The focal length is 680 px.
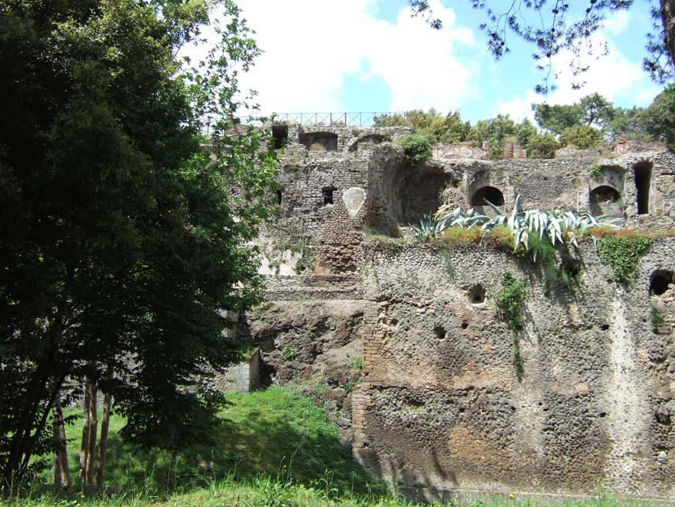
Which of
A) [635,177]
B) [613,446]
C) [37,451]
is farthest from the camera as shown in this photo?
[635,177]

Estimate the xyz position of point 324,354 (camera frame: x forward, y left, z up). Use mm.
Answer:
(17441, 336, -2577)

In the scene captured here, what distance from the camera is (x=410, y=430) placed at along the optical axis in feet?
41.4

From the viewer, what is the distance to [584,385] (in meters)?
12.0

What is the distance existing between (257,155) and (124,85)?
7.40 metres

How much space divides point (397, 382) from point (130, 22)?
25.3 ft

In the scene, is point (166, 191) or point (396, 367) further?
point (396, 367)

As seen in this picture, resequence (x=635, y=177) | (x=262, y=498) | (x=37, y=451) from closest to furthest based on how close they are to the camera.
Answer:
(x=262, y=498) < (x=37, y=451) < (x=635, y=177)

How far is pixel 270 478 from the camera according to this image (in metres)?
8.52

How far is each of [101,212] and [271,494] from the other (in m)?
3.69

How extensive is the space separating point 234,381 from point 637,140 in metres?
21.3

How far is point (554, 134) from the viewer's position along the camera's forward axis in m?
47.5

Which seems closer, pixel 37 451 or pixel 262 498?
pixel 262 498

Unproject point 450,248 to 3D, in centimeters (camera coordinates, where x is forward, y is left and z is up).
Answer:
(1302, -217, 10)

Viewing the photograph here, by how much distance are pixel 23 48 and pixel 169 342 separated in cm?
404

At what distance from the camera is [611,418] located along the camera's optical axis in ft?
38.9

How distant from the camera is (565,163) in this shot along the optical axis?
94.2 feet

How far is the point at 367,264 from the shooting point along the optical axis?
13.3 metres

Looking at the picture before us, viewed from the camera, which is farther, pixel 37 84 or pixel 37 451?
pixel 37 451

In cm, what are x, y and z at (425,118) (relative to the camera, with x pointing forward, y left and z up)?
(4230, -545, 838)

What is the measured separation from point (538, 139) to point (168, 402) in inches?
1514

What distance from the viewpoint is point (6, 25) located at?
720 centimetres

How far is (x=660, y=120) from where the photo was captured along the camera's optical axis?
138 feet
